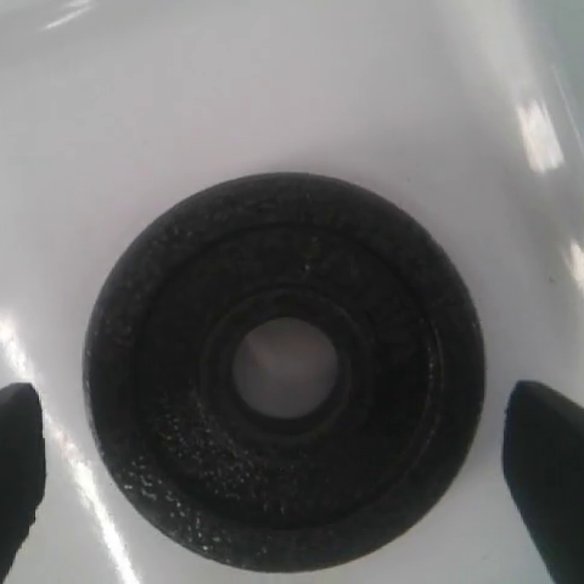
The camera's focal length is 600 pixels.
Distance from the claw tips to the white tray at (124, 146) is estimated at 3.4 in.
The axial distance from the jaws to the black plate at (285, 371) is 1.2 in.
